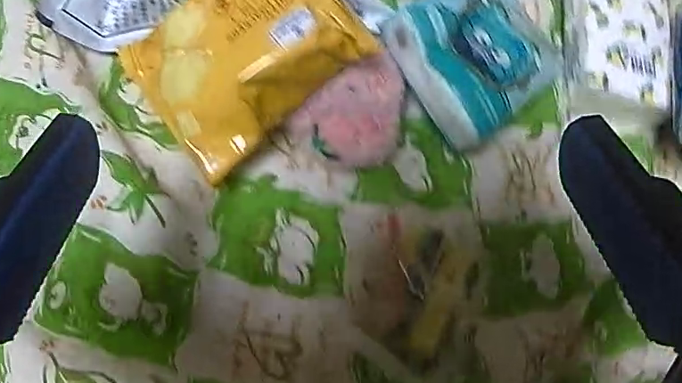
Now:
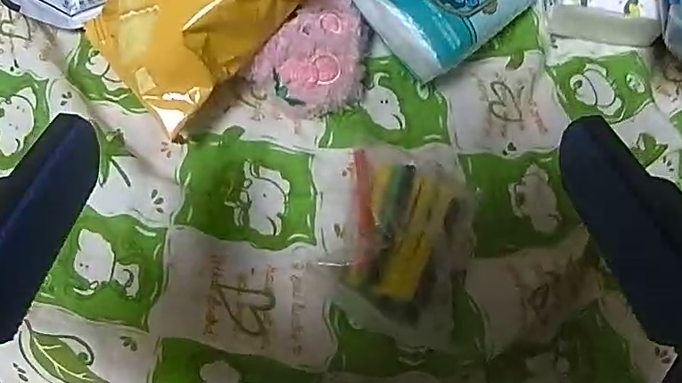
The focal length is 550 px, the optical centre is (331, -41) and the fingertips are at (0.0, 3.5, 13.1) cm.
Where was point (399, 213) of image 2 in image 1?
[424, 273]
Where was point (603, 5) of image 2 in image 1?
[622, 90]
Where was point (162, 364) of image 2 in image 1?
out of view
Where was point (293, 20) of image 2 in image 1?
[340, 77]
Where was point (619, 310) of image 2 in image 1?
[609, 372]
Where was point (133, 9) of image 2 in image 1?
[182, 48]
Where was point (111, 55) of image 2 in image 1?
[147, 87]
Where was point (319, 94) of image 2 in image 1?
[358, 153]
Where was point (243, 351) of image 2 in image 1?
out of view
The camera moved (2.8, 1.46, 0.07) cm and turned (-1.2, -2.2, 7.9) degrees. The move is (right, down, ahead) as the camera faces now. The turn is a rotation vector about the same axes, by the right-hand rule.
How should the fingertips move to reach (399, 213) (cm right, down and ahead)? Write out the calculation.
Match in image 1: (424, 273)
Lens distortion: too large to triangulate
Estimated depth: about 15.4 cm
Right of the camera: about 2.1 cm
Down from the camera: about 7.8 cm
Offset = (right, down, depth) - fingertips = (2.1, 7.8, 15.4) - (0.0, 3.5, 13.1) = (2.1, 4.3, 2.3) cm
If I closed now, would that point be between the fingertips? no
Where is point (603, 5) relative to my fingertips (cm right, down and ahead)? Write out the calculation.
Match in image 1: (622, 90)
Lens distortion: too large to triangulate
Estimated depth: about 19.9 cm
Right of the camera: about 10.9 cm
Down from the camera: about 1.9 cm
Offset = (right, down, depth) - fingertips = (10.9, 1.9, 19.9) - (0.0, 3.5, 13.1) = (10.9, -1.6, 6.8) cm
If I closed now, would that point be between the fingertips? no
